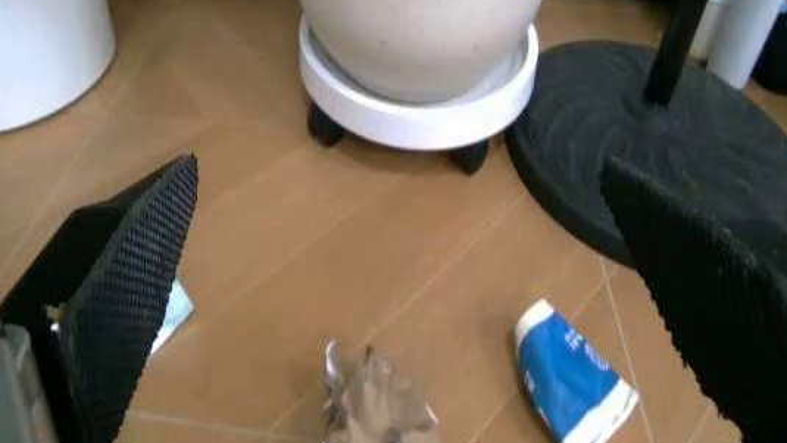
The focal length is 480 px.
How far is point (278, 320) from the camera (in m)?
0.587
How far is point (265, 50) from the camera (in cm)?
96.3
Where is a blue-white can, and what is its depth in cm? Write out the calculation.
Location: (572, 373)
Edge pixels: (534, 409), (594, 349)
Size in the image = √((594 − 534)² + (409 − 349)²) = 85 px
True size ≈ 8.8 cm
Distance from the camera = focal length × true size ÷ size in the image = 480 × 8.8 ÷ 85 = 49.7 cm
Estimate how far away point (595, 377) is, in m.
0.486
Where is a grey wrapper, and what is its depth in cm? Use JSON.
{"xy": [375, 424], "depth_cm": 43.4}
